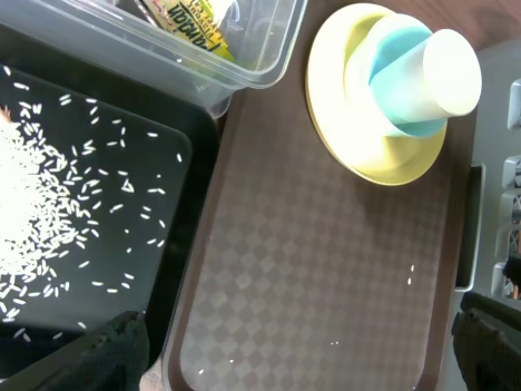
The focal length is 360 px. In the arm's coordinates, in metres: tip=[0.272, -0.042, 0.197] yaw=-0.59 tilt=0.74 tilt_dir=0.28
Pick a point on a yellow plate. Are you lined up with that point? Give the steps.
Yellow plate: at (389, 159)
Where the gripper would land, going straight down: (159, 266)
Gap right in the picture ≈ 0.224 m
Gap up in the picture ≈ 0.103 m
Picture right, in the arm's axes = (cos(yaw), sin(yaw)) = (cos(-0.59), sin(-0.59)) = (0.831, -0.556)
Picture up, in the arm's axes = (-sin(yaw), cos(yaw)) = (0.556, 0.831)
Move = gap right * picture right + gap up * picture up = 0.224 * (0.831, -0.556) + 0.103 * (0.556, 0.831) = (0.243, -0.039) m
Goal = tip + move = (0.272, -0.042) + (0.243, -0.039) = (0.515, -0.081) m
Distance to move = sqrt(0.243^2 + (-0.039)^2) = 0.246 m
Lined up (within 0.02 m)? 0.246 >= 0.02, so no
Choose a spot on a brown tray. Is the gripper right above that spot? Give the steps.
Brown tray: at (304, 322)
Where the gripper would land, going straight down: (159, 266)
Gap right in the picture ≈ 0.127 m
Gap up in the picture ≈ -0.056 m
Picture right, in the arm's axes = (cos(yaw), sin(yaw)) = (cos(-0.59), sin(-0.59)) = (0.831, -0.556)
Picture up, in the arm's axes = (-sin(yaw), cos(yaw)) = (0.556, 0.831)
Move = gap right * picture right + gap up * picture up = 0.127 * (0.831, -0.556) + (-0.056) * (0.556, 0.831) = (0.074, -0.117) m
Goal = tip + move = (0.272, -0.042) + (0.074, -0.117) = (0.346, -0.159) m
Distance to move = sqrt(0.074^2 + (-0.117)^2) = 0.138 m
Lined up (within 0.02 m)? 0.138 >= 0.02, so no
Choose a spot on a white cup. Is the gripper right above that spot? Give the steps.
White cup: at (425, 88)
Where the gripper would land, going straight down: (159, 266)
Gap right in the picture ≈ 0.189 m
Gap up in the picture ≈ 0.146 m
Picture right, in the arm's axes = (cos(yaw), sin(yaw)) = (cos(-0.59), sin(-0.59)) = (0.831, -0.556)
Picture up, in the arm's axes = (-sin(yaw), cos(yaw)) = (0.556, 0.831)
Move = gap right * picture right + gap up * picture up = 0.189 * (0.831, -0.556) + 0.146 * (0.556, 0.831) = (0.238, 0.016) m
Goal = tip + move = (0.272, -0.042) + (0.238, 0.016) = (0.510, -0.026) m
Distance to move = sqrt(0.238^2 + 0.016^2) = 0.239 m
Lined up (within 0.02 m)? 0.239 >= 0.02, so no
